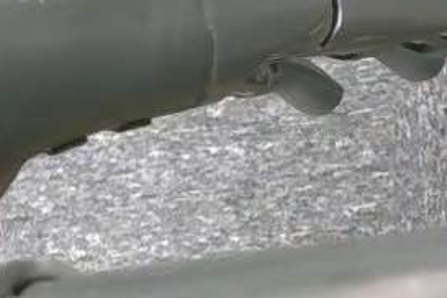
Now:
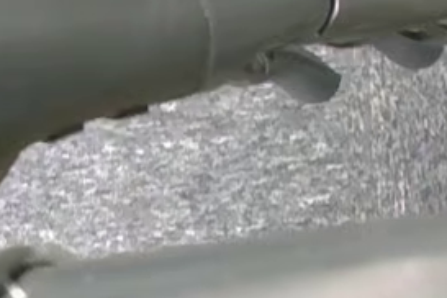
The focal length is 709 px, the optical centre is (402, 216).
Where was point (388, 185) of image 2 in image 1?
[435, 194]
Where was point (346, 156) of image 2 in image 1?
[392, 164]
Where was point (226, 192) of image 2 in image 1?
[271, 198]
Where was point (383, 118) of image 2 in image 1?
[431, 126]
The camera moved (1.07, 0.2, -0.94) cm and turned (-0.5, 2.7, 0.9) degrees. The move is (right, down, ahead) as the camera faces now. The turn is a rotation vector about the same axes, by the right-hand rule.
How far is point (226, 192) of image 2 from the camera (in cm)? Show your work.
Match in image 1: (271, 198)
Lens distortion: small
Without the rotation = (271, 198) rotated by (0.5, -2.7, -0.9) degrees = (236, 194)
Disparity in x = 236 - 226 = 10 px
Pixels from centre = 236 - 402 = -166 px
Depth = (focal length × move right - pixels from centre × move ahead) / disparity = (709 × 1.07 - (-166) × (-0.94)) / 10 = (758.63 - 156.04) / 10 = 602.59 / 10 = 60.3 cm
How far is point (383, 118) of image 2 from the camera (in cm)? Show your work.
Match in image 1: (431, 126)
Lens distortion: small
Without the rotation = (431, 126) rotated by (0.5, -2.7, -0.9) degrees = (396, 120)
Disparity in x = 396 - 383 = 13 px
Pixels from centre = 396 - 402 = -6 px
Depth = (focal length × move right - pixels from centre × move ahead) / disparity = (709 × 1.07 - (-6) × (-0.94)) / 13 = (758.63 - 5.64) / 13 = 752.99 / 13 = 57.9 cm
